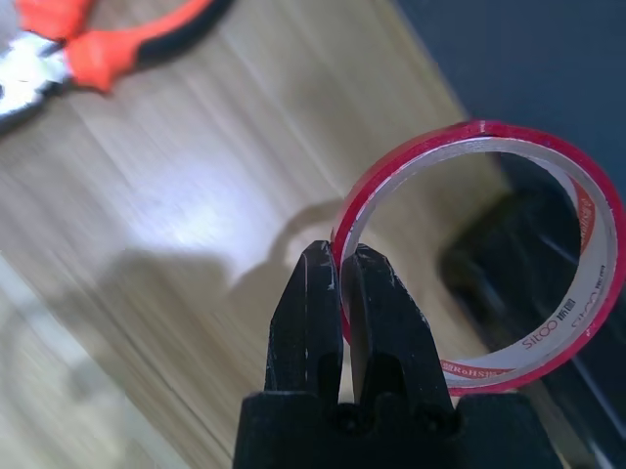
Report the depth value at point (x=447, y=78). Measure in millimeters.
228 millimeters.
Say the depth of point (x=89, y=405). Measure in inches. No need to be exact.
6 inches.
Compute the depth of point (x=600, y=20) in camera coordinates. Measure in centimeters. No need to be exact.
16 centimeters.
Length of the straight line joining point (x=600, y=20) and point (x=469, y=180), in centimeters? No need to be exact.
10 centimeters.
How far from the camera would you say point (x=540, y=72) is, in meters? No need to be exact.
0.18 meters.
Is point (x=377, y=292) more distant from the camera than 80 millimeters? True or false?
True.
